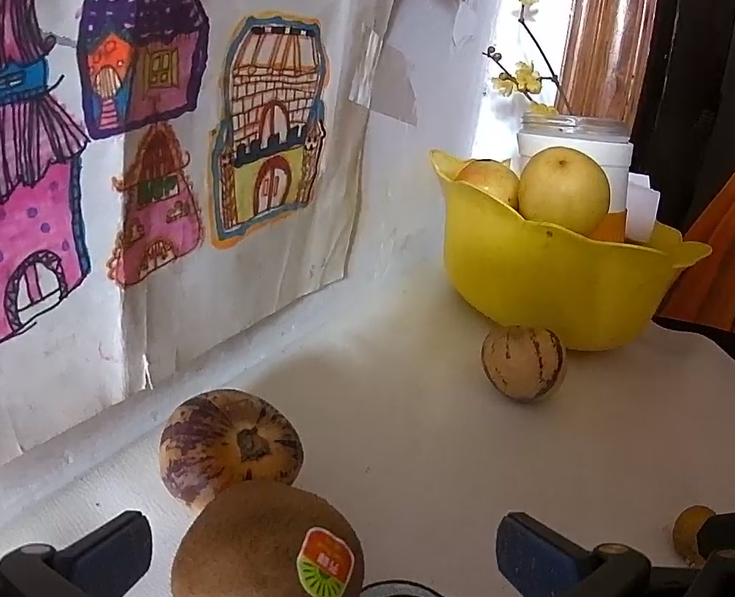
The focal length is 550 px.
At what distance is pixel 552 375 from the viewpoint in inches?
11.43

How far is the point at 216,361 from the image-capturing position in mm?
261

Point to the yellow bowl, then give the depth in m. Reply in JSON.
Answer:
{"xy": [552, 282], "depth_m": 0.328}

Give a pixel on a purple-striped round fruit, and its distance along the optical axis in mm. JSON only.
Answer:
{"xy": [230, 445], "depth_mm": 178}

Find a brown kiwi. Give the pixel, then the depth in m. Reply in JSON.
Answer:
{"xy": [267, 572], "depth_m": 0.127}

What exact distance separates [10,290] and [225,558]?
0.347 ft

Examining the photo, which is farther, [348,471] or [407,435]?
[407,435]

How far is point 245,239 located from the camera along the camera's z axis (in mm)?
242

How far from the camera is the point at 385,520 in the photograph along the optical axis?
0.210 meters

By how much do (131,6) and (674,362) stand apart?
0.438 meters

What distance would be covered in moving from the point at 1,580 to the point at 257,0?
0.219 metres

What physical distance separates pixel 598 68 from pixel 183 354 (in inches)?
16.89

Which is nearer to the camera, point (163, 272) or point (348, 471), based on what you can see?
point (163, 272)

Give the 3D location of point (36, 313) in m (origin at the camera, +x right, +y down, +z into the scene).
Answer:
(-0.107, 0.001, 0.153)

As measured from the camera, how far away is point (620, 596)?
0.235 ft

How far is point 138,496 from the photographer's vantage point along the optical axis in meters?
0.191

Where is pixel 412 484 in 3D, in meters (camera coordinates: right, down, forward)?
(0.021, 0.083, 0.232)

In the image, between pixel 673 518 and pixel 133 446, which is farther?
pixel 673 518

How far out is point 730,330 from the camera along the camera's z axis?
2.574ft

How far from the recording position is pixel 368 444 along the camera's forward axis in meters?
0.252
